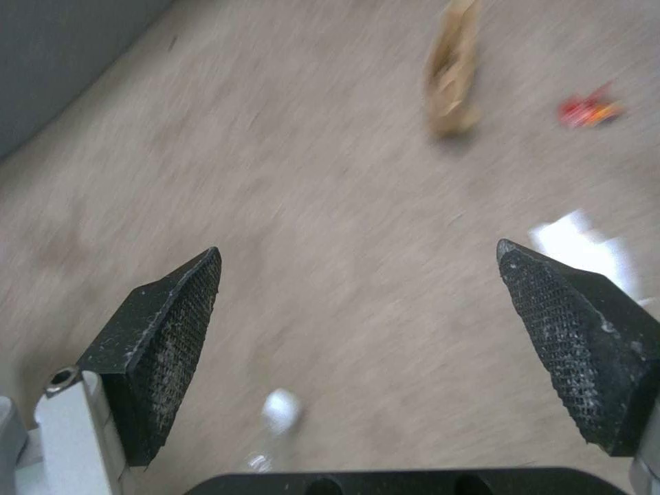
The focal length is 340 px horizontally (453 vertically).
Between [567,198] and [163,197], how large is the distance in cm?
52.8

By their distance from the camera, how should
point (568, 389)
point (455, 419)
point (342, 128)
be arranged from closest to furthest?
point (568, 389)
point (455, 419)
point (342, 128)

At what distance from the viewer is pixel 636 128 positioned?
0.405 meters

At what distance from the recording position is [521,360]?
0.349 m

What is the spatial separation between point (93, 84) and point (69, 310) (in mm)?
326

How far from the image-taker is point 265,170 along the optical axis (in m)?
0.474

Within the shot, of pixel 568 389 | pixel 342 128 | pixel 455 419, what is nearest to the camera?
pixel 568 389

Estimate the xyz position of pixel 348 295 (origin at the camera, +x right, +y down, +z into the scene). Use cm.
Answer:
(2.1, 4.3, 39.5)

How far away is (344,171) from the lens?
459 mm

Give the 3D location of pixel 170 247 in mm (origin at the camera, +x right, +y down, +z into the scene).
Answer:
(-213, 0, 443)

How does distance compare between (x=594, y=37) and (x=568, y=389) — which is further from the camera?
(x=594, y=37)

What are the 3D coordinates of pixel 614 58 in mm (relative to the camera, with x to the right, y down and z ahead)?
(379, -190, 441)

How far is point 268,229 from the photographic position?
1.435 ft

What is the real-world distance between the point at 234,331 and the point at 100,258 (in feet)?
0.707

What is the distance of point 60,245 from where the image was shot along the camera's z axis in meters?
0.463

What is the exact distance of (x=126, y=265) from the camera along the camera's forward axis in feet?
1.444

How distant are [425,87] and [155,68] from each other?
1.534ft

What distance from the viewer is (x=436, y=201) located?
0.426m

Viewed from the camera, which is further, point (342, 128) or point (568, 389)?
point (342, 128)

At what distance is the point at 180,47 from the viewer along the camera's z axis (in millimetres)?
610

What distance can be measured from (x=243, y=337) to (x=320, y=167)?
0.199 m

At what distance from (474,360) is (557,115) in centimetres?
27.3

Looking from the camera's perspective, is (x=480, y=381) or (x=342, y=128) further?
(x=342, y=128)
